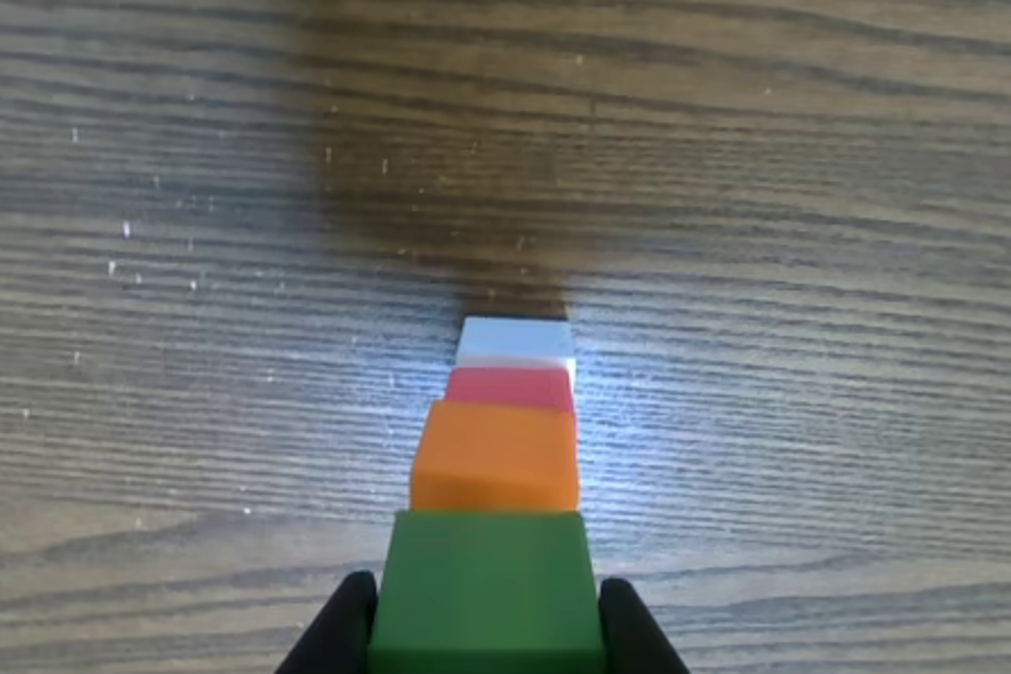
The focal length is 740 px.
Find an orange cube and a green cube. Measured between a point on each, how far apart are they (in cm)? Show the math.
Orange cube: pixel (495, 464), depth: about 11.5 cm
Green cube: pixel (483, 656), depth: about 7.5 cm
Gap across the image: about 1.6 cm
Depth gap = 11.5 - 7.5 = 4.0 cm
Total distance = sqrt(gap across the image^2 + depth gap^2) = sqrt(1.6^2 + 4.0^2) = 4.3 cm
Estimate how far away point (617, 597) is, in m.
0.082
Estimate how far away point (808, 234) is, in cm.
17.2
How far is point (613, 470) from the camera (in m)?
0.198
